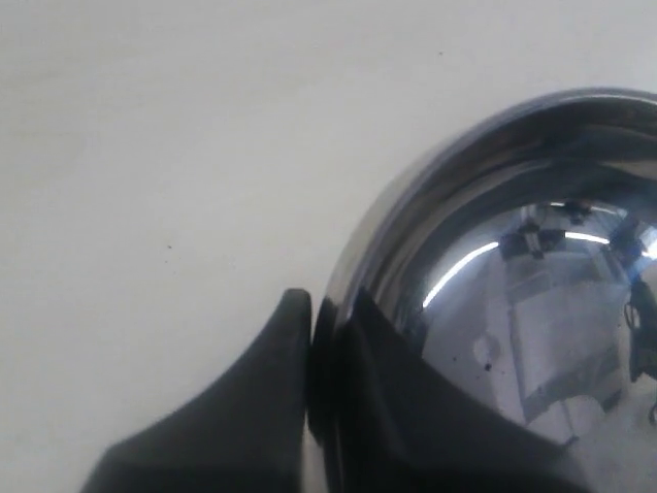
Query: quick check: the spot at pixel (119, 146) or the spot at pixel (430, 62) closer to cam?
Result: the spot at pixel (119, 146)
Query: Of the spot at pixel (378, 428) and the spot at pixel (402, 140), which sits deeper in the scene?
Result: the spot at pixel (402, 140)
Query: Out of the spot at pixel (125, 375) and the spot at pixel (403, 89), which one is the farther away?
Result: the spot at pixel (403, 89)
